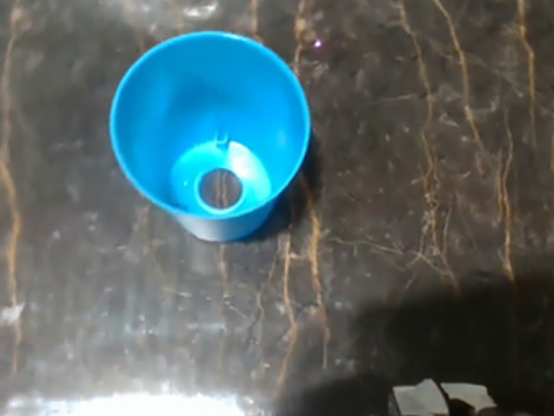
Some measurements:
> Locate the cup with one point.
column 211, row 137
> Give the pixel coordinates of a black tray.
not visible
